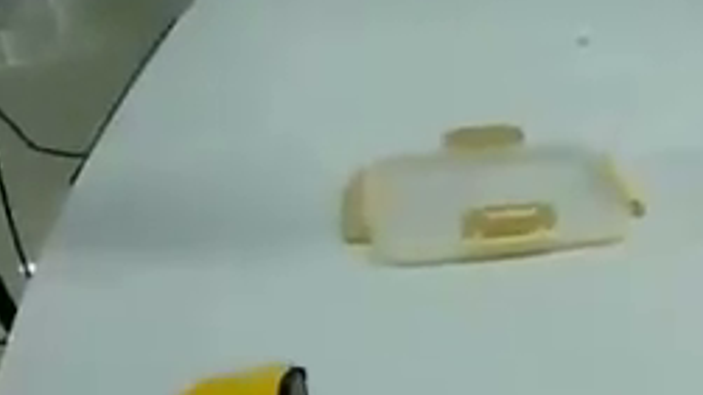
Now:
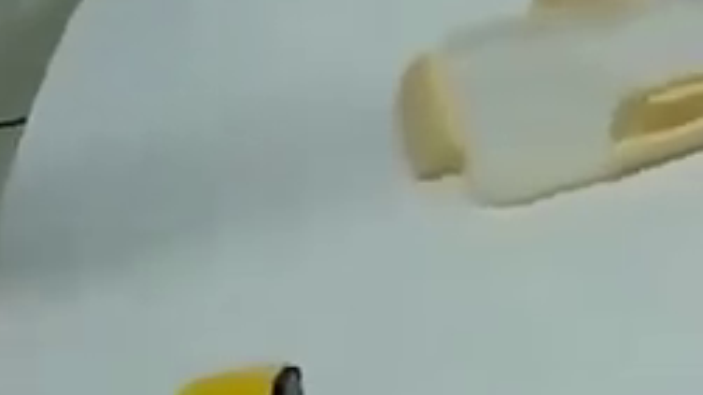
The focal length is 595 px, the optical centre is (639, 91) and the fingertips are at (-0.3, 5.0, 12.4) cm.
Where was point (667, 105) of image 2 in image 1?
[499, 221]
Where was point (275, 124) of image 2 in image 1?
[263, 193]
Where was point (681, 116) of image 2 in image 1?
[510, 230]
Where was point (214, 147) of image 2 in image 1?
[220, 199]
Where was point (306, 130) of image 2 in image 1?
[282, 200]
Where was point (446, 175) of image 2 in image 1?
[361, 243]
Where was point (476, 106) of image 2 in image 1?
[387, 203]
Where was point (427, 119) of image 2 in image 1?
[356, 207]
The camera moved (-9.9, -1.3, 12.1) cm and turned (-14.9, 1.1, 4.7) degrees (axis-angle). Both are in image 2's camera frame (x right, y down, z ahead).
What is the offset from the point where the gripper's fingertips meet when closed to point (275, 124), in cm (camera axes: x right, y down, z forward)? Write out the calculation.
Same point in image 1: (263, 193)
Lens distortion: too large to triangulate
Depth ≈ 23.2 cm
Right of the camera ≈ -16.4 cm
Down from the camera ≈ 1.5 cm
From the fingertips = (right, down, depth) - fingertips = (-16.4, 1.5, 23.2) - (-0.3, 5.0, 12.4) = (-16.1, -3.5, 10.8) cm
Between the fingers? no
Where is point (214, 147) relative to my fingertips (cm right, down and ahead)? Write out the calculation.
Same point in image 1: (220, 199)
Lens distortion: too large to triangulate
Depth ≈ 21.7 cm
Right of the camera ≈ -19.2 cm
Down from the camera ≈ 2.5 cm
From the fingertips = (right, down, depth) - fingertips = (-19.2, 2.5, 21.7) - (-0.3, 5.0, 12.4) = (-18.9, -2.5, 9.3) cm
Between the fingers? no
